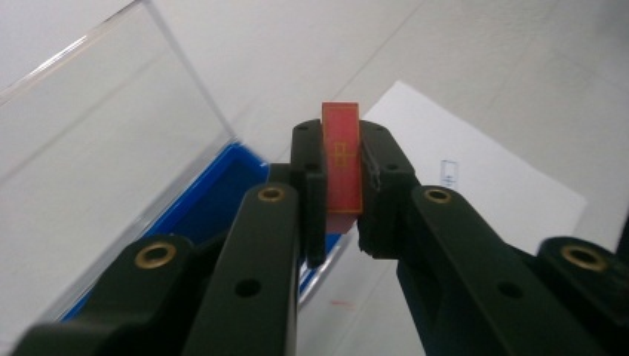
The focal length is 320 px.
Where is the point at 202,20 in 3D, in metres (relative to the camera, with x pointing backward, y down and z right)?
(-0.244, -0.121, -0.085)

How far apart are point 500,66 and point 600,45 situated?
9.9cm

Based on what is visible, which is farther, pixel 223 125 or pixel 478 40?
pixel 478 40

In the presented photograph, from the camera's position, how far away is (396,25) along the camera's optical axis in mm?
257

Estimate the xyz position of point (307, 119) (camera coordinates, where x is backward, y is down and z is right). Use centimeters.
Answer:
(-21.7, -4.0, -0.5)

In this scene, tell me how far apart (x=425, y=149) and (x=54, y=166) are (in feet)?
0.753

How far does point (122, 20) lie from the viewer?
23.8 centimetres

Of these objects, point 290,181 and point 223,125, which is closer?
point 290,181

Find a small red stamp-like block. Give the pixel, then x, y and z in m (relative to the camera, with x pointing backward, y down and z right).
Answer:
(341,159), at (-0.105, -0.006, 0.009)

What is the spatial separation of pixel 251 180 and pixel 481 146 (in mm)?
156

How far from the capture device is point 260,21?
24.8 cm

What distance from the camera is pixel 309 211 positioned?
0.286 ft

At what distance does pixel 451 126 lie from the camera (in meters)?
0.223

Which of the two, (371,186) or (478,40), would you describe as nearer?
(371,186)

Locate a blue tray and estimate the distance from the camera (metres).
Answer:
[223,190], 0.178 metres

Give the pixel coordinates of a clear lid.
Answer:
(89, 140)

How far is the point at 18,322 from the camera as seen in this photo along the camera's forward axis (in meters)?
0.158

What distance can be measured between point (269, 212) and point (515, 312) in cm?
4.9

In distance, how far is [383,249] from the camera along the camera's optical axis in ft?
0.301

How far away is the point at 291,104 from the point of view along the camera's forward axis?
22.0cm
